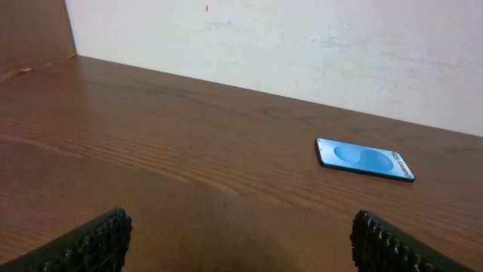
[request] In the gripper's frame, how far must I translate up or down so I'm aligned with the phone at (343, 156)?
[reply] down 5.4 in
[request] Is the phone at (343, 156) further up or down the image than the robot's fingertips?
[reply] up
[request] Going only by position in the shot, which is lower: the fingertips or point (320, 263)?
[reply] point (320, 263)
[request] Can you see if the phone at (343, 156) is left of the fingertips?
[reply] nope
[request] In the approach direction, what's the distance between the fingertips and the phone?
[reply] about 11.0 in
